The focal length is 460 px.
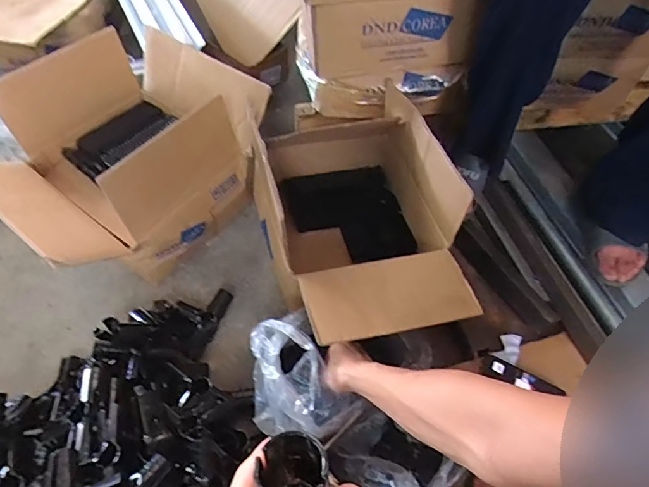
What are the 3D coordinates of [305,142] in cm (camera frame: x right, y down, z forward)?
(-4.0, -21.5, 97.3)

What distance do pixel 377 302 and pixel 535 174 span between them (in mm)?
573

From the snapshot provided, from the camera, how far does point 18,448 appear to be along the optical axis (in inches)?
23.78

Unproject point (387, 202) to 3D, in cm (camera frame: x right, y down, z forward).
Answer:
(13.2, -8.6, 96.2)

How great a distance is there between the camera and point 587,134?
1.037m

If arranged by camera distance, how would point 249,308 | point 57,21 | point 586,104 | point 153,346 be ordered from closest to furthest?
point 153,346 → point 249,308 → point 586,104 → point 57,21

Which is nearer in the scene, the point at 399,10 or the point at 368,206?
the point at 399,10

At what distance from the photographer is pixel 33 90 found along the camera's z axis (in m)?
0.825

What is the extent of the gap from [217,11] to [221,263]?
753 mm

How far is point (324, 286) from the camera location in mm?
693

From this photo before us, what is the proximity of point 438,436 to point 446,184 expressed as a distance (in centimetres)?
40.9

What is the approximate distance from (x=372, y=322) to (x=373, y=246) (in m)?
0.335

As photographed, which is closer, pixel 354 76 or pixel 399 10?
pixel 399 10

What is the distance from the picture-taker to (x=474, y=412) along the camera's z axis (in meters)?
0.426

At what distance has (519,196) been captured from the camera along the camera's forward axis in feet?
3.289

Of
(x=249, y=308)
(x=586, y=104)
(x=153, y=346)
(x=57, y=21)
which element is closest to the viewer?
(x=153, y=346)

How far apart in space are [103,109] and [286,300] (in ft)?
1.817

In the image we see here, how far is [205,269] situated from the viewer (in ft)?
2.921

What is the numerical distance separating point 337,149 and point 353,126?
8.1cm

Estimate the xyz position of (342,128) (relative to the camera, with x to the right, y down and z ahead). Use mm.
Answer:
(36, -233, 923)

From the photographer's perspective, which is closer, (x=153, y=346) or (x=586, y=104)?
(x=153, y=346)

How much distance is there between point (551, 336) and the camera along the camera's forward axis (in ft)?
2.726

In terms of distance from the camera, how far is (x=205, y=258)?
0.911 meters
